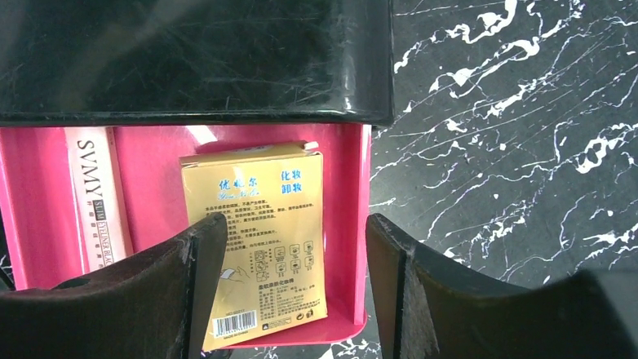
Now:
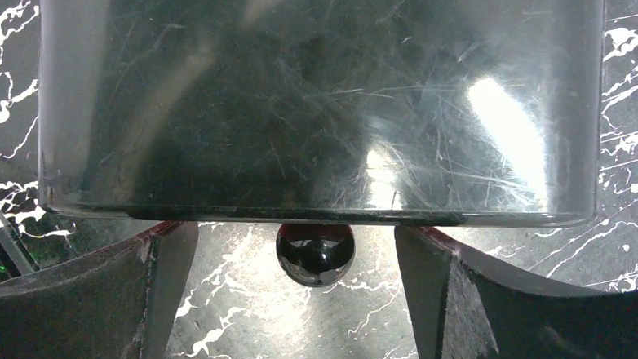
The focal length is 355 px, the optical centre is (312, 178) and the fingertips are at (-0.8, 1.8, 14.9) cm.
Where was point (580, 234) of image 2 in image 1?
[460, 186]
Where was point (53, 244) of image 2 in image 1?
out of view
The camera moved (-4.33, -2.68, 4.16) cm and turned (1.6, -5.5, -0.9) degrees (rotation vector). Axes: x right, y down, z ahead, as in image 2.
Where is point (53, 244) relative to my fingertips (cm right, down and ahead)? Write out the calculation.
Same point in image 1: out of view, so can't triangulate
Depth by eye ≈ 29.0 cm
Right of the camera ≈ -21.4 cm
Down from the camera ≈ 5.5 cm
Offset = (right, down, depth) - fingertips = (-21.4, 5.5, 29.0) - (-0.8, 1.8, 14.9) = (-20.6, 3.7, 14.1) cm
Would the fingertips close on that exact spot? no
